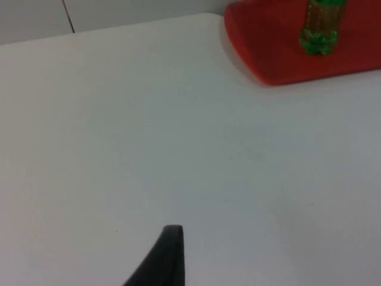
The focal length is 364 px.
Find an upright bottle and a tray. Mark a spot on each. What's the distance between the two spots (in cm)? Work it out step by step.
Upright bottle: at (321, 30), depth: about 60.4 cm
Tray: at (280, 53), depth: about 65.0 cm
Offset across the image: about 6.1 cm
Depth offset = 65.0 - 60.4 = 4.6 cm
Total distance = sqrt(offset across the image^2 + depth offset^2) = sqrt(6.1^2 + 4.6^2) = 7.6 cm
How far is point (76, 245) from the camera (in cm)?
43.5
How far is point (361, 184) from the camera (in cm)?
47.6
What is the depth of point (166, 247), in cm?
9.9
